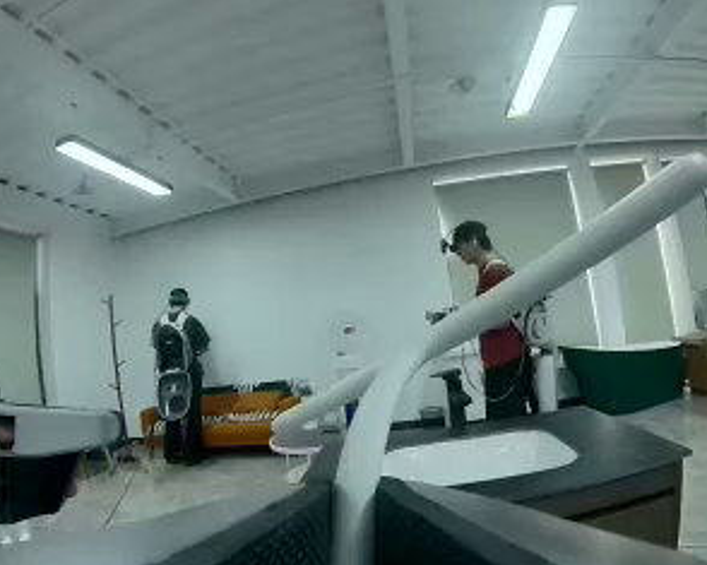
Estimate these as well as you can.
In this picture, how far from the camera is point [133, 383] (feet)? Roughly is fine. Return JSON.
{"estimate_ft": 13}

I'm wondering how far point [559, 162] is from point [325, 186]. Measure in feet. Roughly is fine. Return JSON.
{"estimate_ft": 9}

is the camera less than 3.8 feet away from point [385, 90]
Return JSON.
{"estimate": false}

